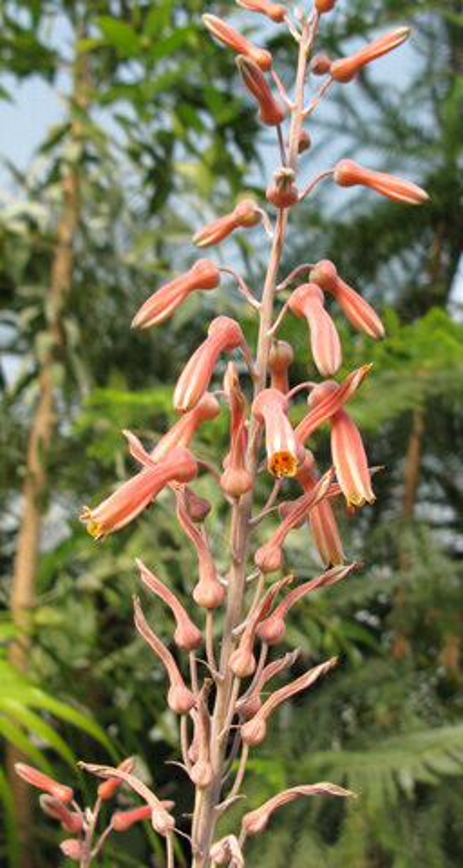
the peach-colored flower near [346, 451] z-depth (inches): 11.7
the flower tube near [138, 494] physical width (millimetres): 8
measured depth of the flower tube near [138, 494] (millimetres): 295
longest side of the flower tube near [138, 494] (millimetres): 32
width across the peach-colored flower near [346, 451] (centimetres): 0.8
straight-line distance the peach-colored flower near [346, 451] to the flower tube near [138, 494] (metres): 0.053
